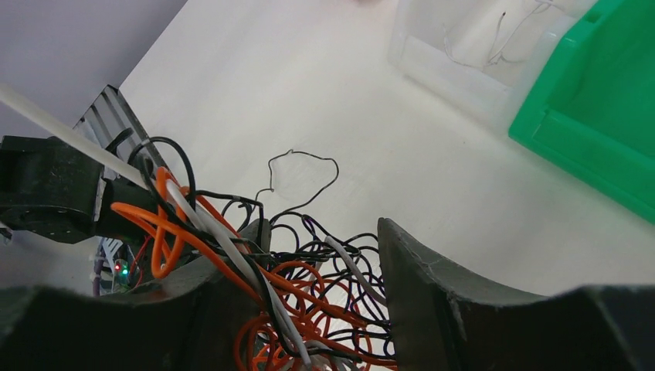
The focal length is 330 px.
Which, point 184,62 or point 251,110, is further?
point 184,62

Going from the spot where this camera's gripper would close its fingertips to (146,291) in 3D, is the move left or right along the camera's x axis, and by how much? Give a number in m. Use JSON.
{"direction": "left", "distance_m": 0.037}

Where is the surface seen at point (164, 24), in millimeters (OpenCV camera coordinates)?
(-282, -283, 577)

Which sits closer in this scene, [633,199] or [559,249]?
[633,199]

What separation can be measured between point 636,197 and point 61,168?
42.1 centimetres

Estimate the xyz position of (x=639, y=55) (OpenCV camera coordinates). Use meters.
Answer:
(0.215, -0.090, 0.228)

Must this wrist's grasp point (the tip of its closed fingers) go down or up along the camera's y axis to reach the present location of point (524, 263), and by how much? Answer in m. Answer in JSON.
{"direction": "down", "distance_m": 0.035}

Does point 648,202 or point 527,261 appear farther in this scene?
point 527,261

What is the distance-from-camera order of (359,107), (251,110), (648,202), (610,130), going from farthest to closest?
(251,110), (359,107), (610,130), (648,202)

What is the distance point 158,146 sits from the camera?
45.1 cm

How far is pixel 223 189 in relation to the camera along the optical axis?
37.1 centimetres

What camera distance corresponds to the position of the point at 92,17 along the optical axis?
0.512 meters

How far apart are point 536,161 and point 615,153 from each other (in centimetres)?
5.7

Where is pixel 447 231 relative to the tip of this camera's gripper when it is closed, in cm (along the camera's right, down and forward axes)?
(9.3, 1.7, 10.2)

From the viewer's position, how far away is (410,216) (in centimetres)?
26.8

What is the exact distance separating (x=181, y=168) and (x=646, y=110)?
0.438m

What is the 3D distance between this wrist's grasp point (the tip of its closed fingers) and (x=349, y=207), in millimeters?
147

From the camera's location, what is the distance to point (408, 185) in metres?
0.276

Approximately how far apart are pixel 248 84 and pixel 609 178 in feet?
1.173

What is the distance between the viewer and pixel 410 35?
267 millimetres

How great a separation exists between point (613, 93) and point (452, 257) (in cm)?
15.8

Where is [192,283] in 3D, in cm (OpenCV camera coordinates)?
(-3.1, 2.2, 7.6)

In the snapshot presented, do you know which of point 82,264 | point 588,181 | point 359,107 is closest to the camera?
point 588,181

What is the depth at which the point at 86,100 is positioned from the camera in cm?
57.4

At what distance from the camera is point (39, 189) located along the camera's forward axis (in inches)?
11.00

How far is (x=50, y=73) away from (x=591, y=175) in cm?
69.6

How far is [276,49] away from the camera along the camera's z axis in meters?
0.404
